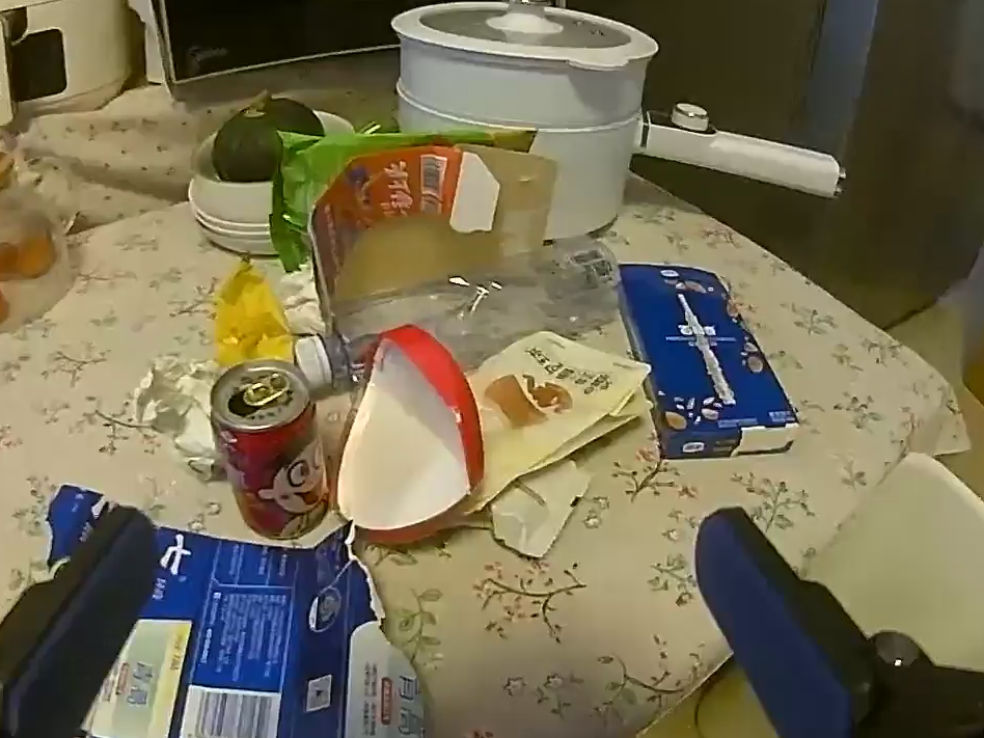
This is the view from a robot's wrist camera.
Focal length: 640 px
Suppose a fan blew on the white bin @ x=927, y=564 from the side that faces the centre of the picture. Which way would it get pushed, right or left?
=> right
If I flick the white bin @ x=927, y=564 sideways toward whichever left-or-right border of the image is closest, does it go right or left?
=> right
